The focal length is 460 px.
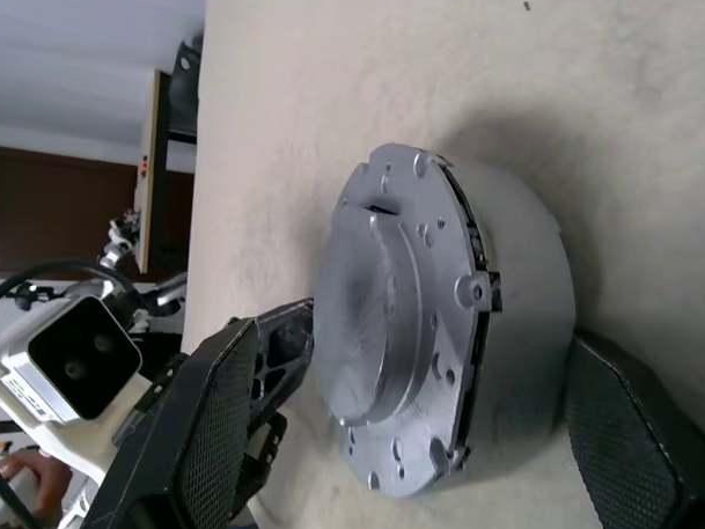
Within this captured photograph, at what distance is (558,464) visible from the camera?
0.100 metres

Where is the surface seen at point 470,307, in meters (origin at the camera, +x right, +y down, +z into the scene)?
(0.021, 0.007, 0.080)

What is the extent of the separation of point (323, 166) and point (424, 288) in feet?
0.491

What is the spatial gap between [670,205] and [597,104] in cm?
2.7

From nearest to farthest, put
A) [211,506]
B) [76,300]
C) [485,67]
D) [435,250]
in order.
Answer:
[211,506] → [435,250] → [485,67] → [76,300]

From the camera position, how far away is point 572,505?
0.314ft

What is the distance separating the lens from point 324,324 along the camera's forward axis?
0.135 m

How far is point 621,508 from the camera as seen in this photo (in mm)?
71

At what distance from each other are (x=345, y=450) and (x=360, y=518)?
0.225ft

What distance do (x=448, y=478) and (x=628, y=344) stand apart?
0.045 meters

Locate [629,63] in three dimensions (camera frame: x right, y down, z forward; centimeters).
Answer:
(5.5, -4.0, 8.9)

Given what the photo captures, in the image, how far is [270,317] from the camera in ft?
0.605

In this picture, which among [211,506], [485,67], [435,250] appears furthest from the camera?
[485,67]

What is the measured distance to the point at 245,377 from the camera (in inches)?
3.60

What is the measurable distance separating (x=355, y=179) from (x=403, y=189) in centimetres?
2.6

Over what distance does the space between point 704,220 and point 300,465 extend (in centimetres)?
20.7

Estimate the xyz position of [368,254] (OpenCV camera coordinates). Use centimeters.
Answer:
(0.4, -0.2, 10.8)

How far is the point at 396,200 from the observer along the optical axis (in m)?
0.107

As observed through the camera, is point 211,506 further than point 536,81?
No

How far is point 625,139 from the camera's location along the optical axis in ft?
0.293

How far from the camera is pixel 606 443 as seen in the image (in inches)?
2.96

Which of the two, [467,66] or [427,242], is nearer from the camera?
[427,242]
